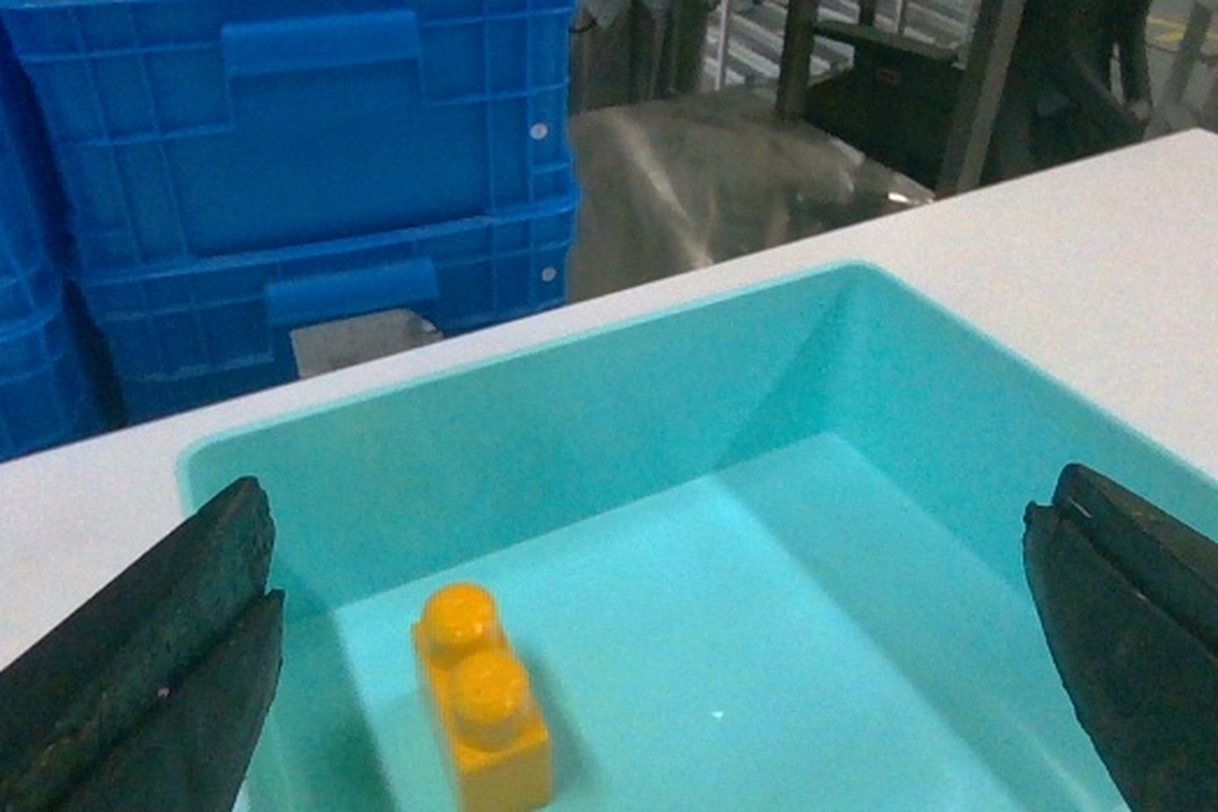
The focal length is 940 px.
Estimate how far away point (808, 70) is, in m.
1.559
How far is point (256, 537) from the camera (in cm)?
9.6
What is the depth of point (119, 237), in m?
0.533
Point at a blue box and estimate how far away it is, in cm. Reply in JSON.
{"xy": [200, 335], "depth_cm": 57.7}
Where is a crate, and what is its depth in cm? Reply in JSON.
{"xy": [242, 117], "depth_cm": 52.3}
